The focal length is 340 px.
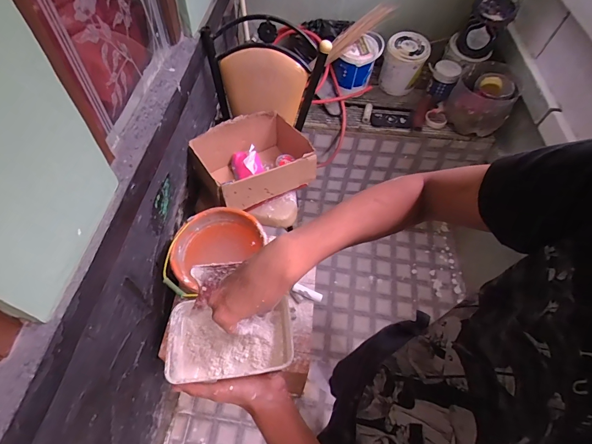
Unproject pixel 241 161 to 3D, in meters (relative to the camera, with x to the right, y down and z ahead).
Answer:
(-0.205, -0.228, 1.263)

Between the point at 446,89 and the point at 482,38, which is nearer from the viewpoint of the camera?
the point at 482,38

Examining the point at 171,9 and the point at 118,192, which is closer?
the point at 118,192

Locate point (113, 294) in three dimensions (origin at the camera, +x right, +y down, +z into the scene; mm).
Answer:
(-424, 168, 781)

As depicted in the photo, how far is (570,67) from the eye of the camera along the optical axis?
1106 mm

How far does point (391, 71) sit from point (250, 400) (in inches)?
57.03

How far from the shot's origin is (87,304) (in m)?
0.65

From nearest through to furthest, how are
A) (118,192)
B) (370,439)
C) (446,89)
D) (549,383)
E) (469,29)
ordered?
(549,383) → (370,439) → (118,192) → (469,29) → (446,89)

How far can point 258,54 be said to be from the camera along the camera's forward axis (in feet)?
3.66

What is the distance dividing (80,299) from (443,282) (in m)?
1.50

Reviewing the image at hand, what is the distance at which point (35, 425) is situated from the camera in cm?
56.1

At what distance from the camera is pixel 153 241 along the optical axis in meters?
0.96

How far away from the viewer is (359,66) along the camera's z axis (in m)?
1.39

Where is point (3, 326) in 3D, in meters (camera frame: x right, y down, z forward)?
(-0.459, 0.163, 0.528)

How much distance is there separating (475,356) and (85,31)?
0.82 metres

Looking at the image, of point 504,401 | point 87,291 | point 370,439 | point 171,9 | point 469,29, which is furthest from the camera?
point 469,29

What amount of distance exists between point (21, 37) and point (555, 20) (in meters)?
1.47

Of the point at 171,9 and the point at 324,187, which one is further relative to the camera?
the point at 324,187

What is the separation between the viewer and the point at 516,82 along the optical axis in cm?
127.7

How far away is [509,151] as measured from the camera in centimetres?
137.9

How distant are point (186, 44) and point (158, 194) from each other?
474 mm

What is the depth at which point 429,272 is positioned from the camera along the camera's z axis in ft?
5.46

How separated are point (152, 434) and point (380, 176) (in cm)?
143.2
